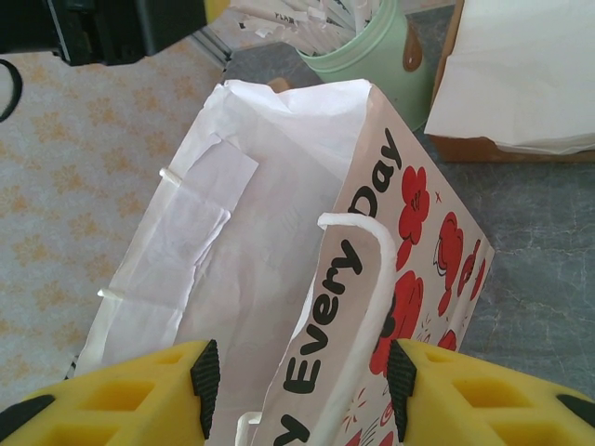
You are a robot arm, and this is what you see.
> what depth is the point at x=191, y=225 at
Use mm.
Roughly 234 mm.
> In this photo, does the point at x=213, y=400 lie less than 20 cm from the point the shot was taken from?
Yes.
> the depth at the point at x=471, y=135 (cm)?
Roughly 34 cm.
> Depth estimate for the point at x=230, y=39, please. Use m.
Roughly 0.80 m.
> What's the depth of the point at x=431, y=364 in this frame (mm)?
Roughly 74 mm.
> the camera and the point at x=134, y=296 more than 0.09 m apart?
Yes.
